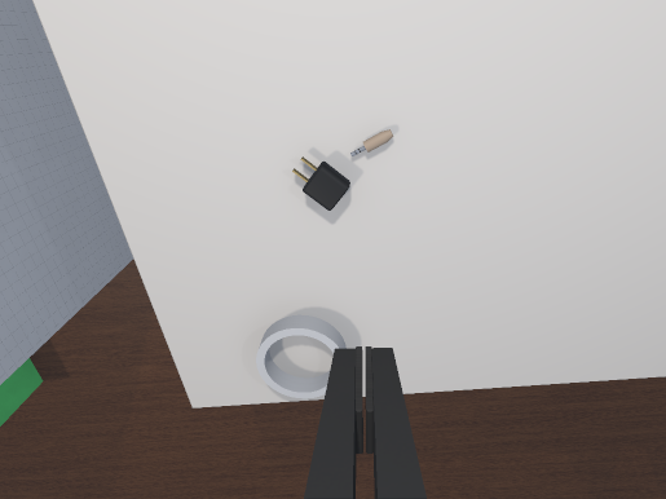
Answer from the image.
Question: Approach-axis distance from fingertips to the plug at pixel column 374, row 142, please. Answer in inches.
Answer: 12in.

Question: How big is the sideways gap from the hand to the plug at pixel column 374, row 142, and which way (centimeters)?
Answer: Right 1cm.

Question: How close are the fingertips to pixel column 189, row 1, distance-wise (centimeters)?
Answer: 35cm.

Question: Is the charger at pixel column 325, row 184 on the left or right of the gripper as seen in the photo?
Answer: Left.

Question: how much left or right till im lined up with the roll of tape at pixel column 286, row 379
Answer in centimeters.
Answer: Left 8cm.

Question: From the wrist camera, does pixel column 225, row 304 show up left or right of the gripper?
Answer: Left.

